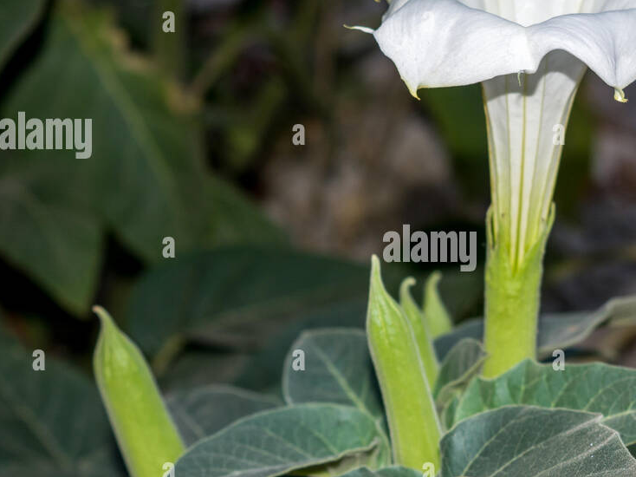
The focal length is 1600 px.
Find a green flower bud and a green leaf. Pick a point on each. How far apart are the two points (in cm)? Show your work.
Green flower bud: pixel (400, 379), depth ≈ 56.2 cm
Green leaf: pixel (502, 473), depth ≈ 53.5 cm
Offset in the image plane ≈ 4.5 cm
Depth offset = 56.2 - 53.5 = 2.7 cm
Distance = √(offset in the image plane² + depth offset²) = √(4.5² + 2.7²) = 5.2 cm
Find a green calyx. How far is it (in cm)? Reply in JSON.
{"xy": [145, 428], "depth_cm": 59.9}
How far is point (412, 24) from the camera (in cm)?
51.3
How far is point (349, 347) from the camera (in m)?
0.648
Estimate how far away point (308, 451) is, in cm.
57.3
